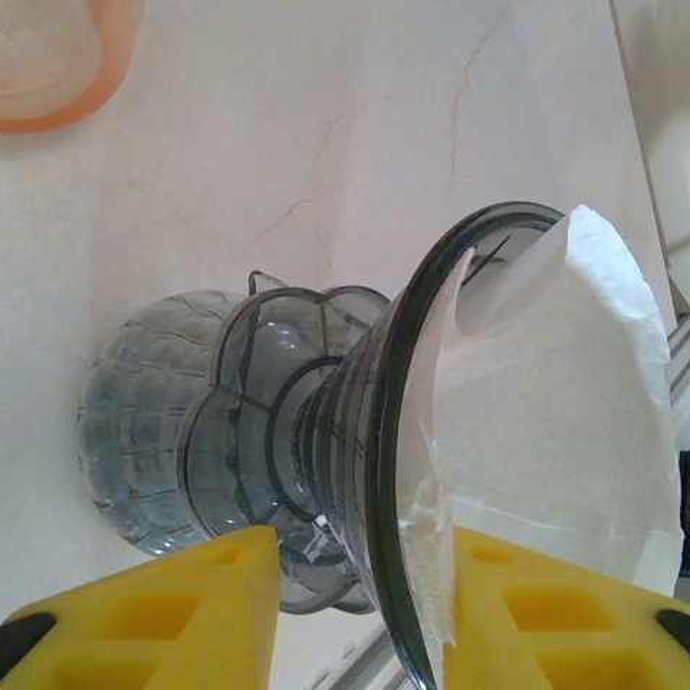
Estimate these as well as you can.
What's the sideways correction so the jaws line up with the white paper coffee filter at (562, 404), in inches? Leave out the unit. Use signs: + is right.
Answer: +2
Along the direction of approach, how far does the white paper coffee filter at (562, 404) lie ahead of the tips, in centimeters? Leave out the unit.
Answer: 5
